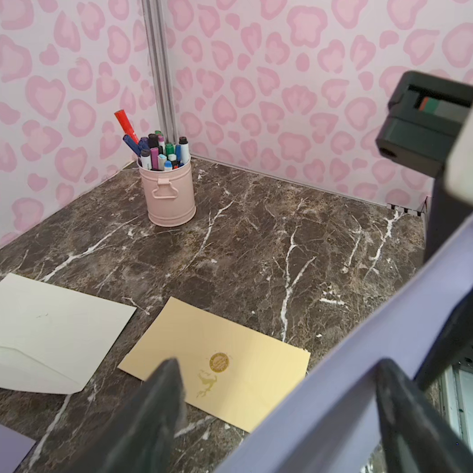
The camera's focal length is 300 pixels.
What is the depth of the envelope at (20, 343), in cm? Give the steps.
True span ~ 15.1 cm
Opposite edges: (8, 388), (38, 281)
Apparent span = sqrt((38 - 8)**2 + (388 - 281)**2) = 111 px
Depth = focal length * true span / apparent span = 300 * 15.1 / 111 = 40.8 cm
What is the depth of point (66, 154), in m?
0.612
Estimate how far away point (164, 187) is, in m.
0.530
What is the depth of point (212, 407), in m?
0.347
